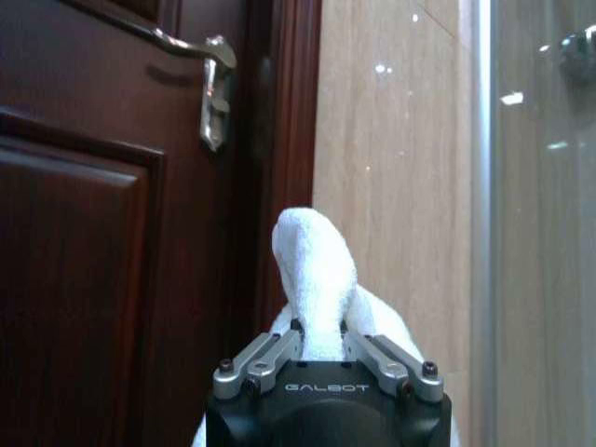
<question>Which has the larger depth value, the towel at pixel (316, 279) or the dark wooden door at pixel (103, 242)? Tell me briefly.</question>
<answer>Farther: the dark wooden door</answer>
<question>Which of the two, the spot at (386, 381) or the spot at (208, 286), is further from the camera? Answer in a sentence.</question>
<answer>The spot at (208, 286) is deeper.</answer>
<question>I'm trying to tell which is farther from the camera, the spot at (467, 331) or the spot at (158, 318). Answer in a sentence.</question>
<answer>The spot at (467, 331), it's more distant.</answer>
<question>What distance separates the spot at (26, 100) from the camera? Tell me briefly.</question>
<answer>Roughly 377 mm.</answer>
